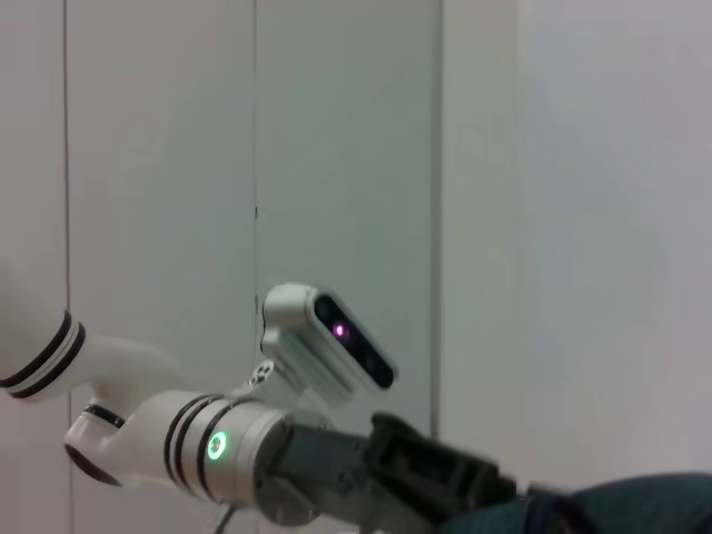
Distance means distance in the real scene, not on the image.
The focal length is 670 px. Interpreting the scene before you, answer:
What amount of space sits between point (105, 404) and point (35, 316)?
85mm

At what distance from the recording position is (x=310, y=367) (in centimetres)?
44.3

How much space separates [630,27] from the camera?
2.364ft

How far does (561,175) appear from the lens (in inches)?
33.45

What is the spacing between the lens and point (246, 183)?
1.253 metres

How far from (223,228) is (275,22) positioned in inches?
15.70

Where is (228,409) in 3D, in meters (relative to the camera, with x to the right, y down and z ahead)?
(-0.079, 0.082, 0.396)

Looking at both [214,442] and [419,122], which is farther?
[419,122]

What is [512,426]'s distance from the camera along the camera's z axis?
3.219 ft

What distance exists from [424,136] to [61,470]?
2.991ft

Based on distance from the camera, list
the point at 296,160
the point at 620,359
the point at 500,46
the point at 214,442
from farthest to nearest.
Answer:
the point at 296,160
the point at 500,46
the point at 620,359
the point at 214,442

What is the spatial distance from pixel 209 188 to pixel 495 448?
676 mm

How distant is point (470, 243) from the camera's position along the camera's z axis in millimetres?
1123

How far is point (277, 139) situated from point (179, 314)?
1.217 ft

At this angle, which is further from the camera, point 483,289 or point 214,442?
point 483,289

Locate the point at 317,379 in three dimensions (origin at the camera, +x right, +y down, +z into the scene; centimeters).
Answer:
(-3.0, 7.3, 44.5)

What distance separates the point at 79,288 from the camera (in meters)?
1.211

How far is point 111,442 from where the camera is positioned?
44.0 centimetres

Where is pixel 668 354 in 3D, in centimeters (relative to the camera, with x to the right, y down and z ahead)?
(29.8, 8.3, 66.6)

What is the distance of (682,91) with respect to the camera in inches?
25.37

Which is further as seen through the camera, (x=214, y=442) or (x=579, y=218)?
(x=579, y=218)

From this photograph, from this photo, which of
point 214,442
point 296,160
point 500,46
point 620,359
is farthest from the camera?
point 296,160

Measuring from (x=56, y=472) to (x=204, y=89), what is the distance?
743 mm
